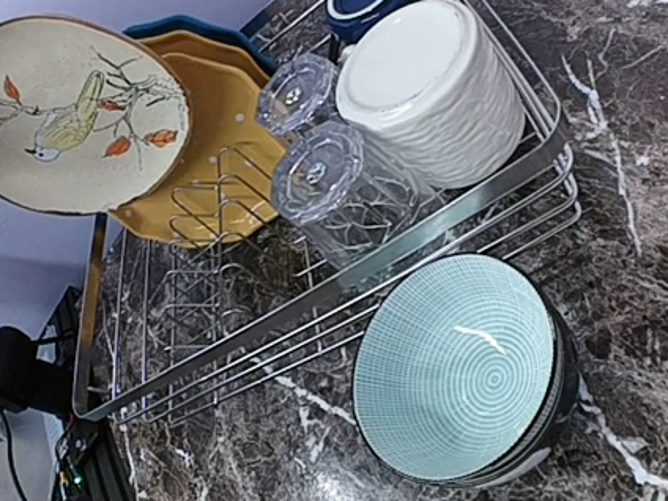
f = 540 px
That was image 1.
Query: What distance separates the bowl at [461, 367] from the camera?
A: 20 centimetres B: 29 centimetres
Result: B
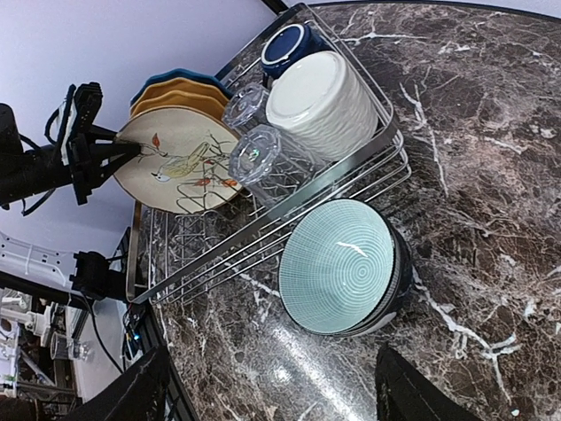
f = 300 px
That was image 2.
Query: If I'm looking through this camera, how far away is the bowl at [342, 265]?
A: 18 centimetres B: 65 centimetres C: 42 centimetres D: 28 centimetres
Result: D
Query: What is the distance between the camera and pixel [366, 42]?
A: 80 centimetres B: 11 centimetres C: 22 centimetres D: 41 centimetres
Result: D
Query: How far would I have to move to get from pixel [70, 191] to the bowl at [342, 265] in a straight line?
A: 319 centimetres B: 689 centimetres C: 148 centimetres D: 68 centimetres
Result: D
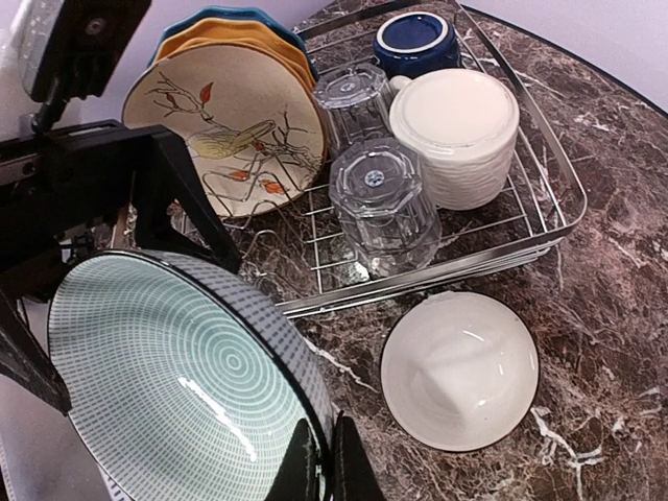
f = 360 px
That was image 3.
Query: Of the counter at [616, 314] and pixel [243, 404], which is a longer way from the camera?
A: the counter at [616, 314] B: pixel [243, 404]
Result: A
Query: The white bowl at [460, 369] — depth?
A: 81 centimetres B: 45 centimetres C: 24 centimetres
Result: C
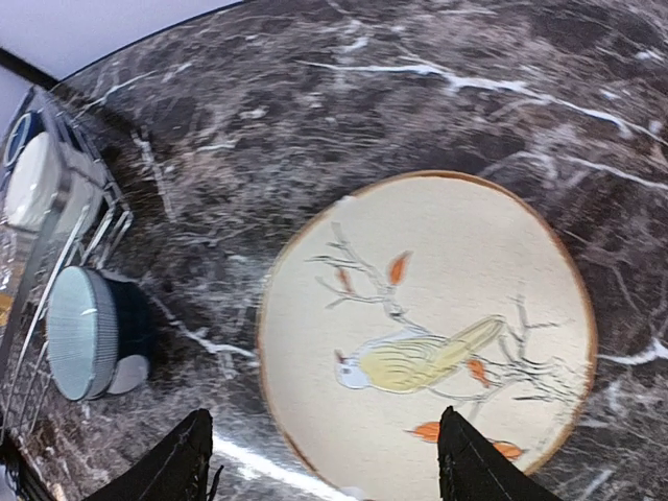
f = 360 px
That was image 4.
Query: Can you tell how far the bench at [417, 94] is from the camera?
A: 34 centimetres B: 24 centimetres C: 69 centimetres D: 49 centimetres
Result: B
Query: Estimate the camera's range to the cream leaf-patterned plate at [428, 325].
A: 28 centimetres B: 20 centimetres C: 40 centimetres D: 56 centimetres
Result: B
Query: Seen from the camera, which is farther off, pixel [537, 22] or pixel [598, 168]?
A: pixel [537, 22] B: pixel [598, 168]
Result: A
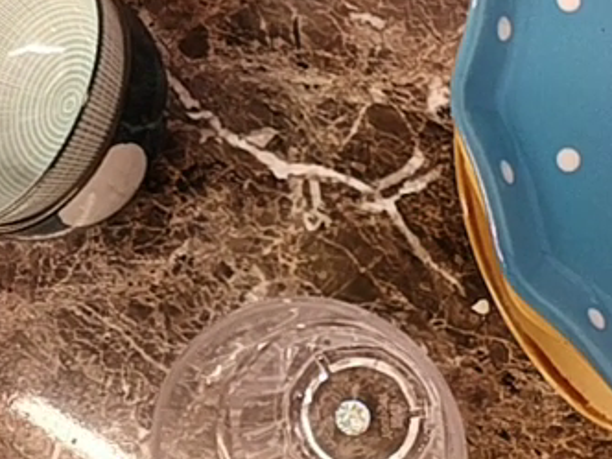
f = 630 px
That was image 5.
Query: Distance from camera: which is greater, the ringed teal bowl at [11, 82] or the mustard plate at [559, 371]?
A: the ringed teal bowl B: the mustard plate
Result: A
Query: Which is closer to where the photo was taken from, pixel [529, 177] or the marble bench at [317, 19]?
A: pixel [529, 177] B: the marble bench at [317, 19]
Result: A
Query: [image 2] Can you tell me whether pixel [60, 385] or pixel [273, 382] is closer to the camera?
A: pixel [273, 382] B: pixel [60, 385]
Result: A
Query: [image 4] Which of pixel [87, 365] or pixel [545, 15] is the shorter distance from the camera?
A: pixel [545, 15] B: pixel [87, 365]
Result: A
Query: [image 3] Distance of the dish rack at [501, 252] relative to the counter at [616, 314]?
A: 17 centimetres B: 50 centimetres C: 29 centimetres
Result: A
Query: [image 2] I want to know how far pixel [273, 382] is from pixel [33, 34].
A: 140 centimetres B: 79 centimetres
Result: B
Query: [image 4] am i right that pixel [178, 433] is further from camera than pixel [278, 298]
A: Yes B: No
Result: B
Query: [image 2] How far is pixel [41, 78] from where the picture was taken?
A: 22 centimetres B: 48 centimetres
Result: B
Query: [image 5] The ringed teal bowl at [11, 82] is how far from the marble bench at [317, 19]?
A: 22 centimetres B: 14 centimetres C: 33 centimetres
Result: B
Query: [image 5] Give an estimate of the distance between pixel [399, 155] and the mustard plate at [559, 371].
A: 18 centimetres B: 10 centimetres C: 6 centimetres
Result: B
